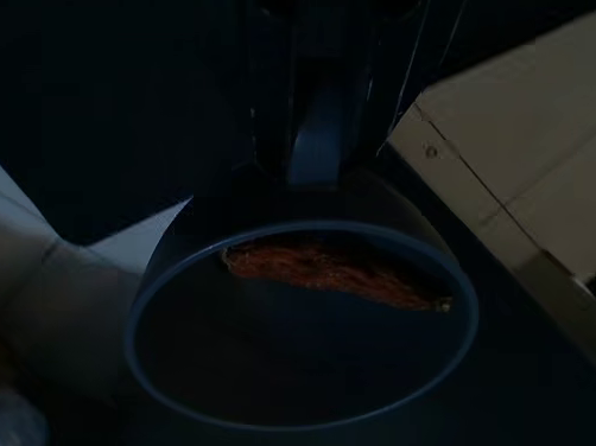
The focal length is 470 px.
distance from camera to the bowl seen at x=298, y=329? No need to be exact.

approx. 17 cm

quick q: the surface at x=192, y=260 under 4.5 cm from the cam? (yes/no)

no

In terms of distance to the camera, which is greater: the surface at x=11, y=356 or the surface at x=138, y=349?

the surface at x=11, y=356

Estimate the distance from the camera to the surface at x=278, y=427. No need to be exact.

approx. 16 cm

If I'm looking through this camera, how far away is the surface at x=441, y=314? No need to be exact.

approx. 14 cm

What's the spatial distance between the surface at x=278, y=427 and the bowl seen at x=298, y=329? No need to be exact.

approx. 4 cm

